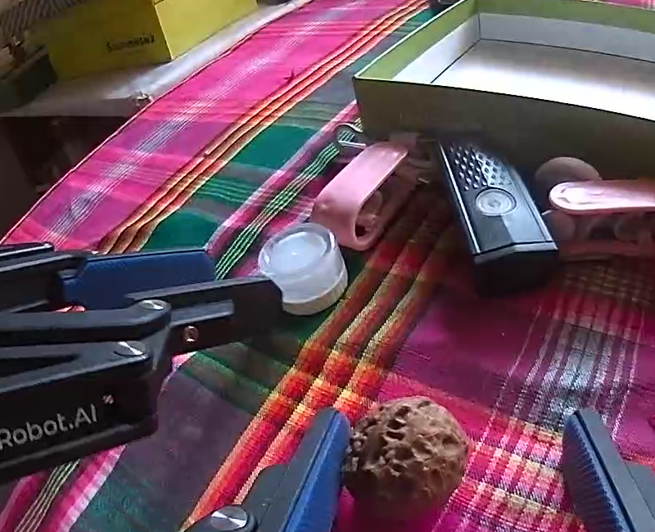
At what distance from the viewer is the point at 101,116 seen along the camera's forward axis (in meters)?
0.46

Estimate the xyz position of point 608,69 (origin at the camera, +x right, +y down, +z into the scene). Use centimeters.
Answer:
(15.3, -11.6, 23.8)

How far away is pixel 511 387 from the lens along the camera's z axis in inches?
4.95

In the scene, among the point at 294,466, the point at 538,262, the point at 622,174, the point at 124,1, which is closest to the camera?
the point at 294,466

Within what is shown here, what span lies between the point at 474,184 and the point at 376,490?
0.335 ft

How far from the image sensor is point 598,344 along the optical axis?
0.13 meters

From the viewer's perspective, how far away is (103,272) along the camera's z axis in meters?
0.16

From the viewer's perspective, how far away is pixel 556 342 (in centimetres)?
13.3

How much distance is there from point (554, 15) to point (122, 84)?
39.1 centimetres

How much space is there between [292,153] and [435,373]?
5.87 inches

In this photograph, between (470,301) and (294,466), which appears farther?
(470,301)

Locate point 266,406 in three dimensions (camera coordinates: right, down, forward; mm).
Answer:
(-19, 41, 147)

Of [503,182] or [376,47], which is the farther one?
[376,47]

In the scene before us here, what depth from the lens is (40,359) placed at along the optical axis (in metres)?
0.09

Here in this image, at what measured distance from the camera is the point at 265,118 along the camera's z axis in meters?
0.29

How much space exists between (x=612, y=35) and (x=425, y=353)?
23.6cm

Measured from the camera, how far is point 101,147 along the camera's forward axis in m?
0.34

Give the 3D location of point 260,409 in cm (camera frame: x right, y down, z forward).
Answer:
(-2.1, 4.2, 14.7)

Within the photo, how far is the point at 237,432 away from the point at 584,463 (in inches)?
3.85

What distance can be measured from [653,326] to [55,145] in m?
0.97

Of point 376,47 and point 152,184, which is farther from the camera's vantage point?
point 376,47

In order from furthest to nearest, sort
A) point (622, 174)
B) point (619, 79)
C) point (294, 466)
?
point (619, 79)
point (622, 174)
point (294, 466)

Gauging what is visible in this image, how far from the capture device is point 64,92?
20.59 inches
